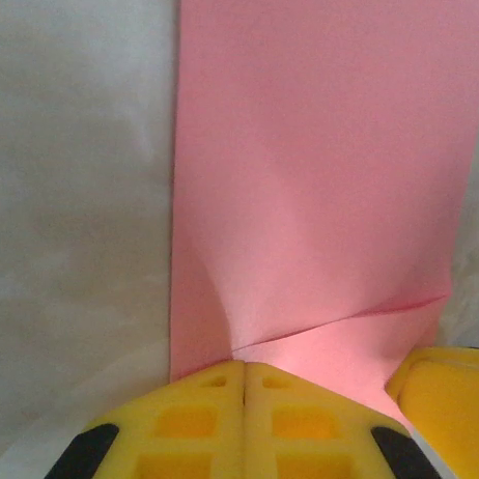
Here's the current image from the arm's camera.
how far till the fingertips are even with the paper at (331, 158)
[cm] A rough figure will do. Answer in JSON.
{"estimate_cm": 2}
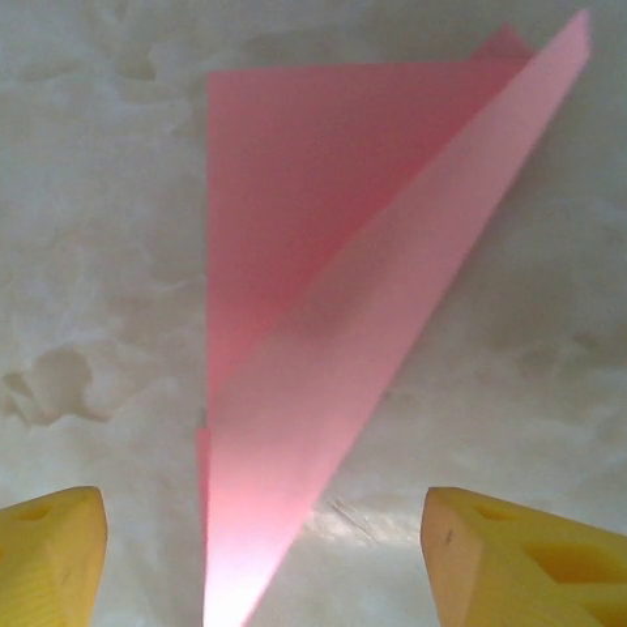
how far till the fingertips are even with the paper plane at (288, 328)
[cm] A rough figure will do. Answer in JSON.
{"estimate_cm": 6}
